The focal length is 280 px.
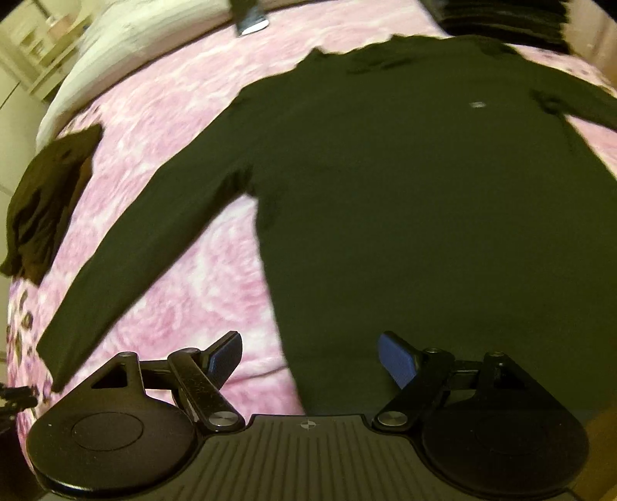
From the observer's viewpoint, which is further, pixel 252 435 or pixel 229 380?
pixel 229 380

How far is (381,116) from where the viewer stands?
0.298 meters

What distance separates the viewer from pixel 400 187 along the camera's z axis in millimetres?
263

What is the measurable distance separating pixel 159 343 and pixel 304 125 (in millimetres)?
291

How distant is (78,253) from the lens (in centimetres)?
34.4

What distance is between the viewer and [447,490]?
35 millimetres

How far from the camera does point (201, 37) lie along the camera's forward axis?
515 mm

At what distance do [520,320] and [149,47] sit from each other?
888mm

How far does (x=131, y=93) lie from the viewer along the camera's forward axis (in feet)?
1.574

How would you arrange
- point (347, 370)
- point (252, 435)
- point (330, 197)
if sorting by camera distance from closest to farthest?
point (252, 435)
point (347, 370)
point (330, 197)

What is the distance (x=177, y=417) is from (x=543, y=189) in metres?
0.349

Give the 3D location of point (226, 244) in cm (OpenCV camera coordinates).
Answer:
(-8.0, -2.5, 28.7)

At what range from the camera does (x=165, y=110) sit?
410mm

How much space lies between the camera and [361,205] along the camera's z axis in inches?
10.40

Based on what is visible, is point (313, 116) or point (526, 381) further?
point (313, 116)

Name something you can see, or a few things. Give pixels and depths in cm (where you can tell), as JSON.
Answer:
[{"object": "crumpled dark garment", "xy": [46, 200]}, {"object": "white pillow", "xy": [115, 50]}, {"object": "bed", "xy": [161, 127], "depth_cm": 39.3}]

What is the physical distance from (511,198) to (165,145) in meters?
0.452

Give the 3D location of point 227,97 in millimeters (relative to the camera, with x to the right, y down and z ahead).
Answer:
(-120, -264, 382)
